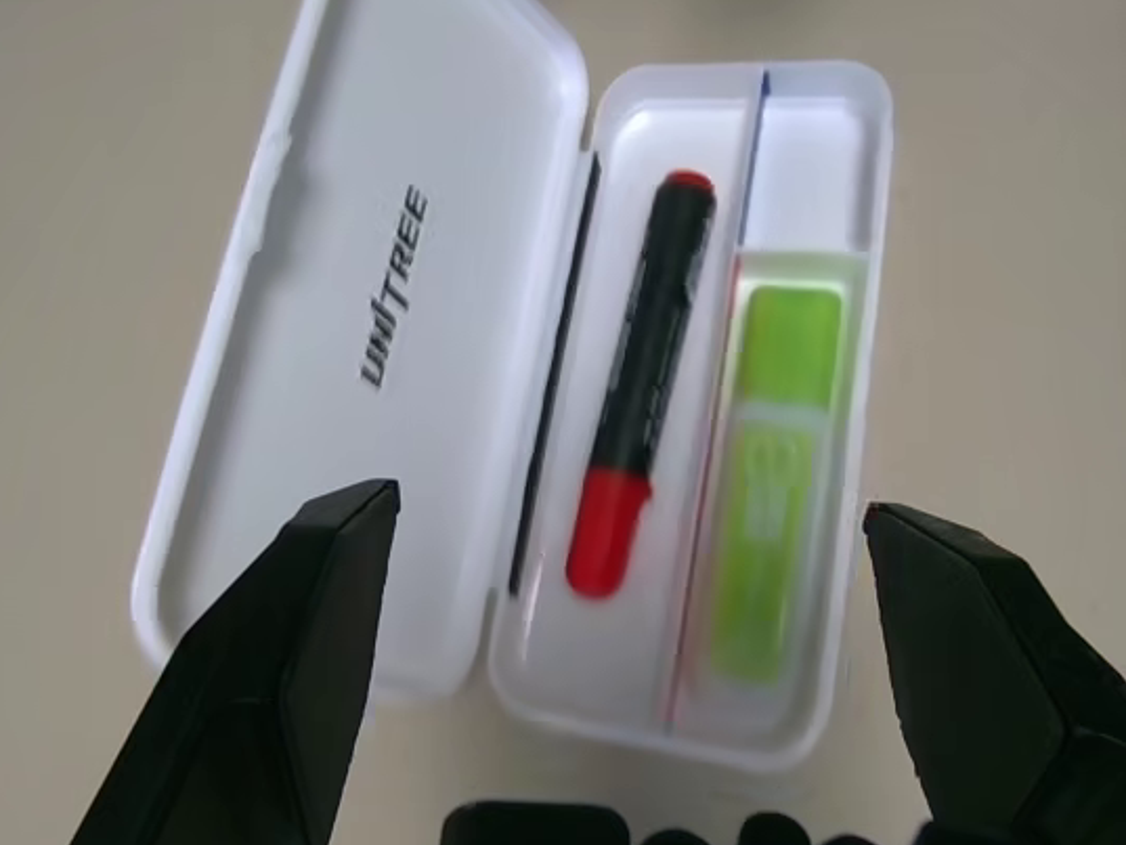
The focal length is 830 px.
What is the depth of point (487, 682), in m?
0.215
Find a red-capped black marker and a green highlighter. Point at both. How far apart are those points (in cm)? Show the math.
Red-capped black marker: at (615, 487), depth ≈ 21.3 cm
Green highlighter: at (793, 323), depth ≈ 21.9 cm
Offset across the image ≈ 6.4 cm
Depth offset = 21.9 − 21.3 = 0.6 cm
Distance = √(offset across the image² + depth offset²) = √(6.4² + 0.6²) = 6.4 cm
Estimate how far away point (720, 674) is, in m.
0.201
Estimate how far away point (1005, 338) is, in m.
0.211
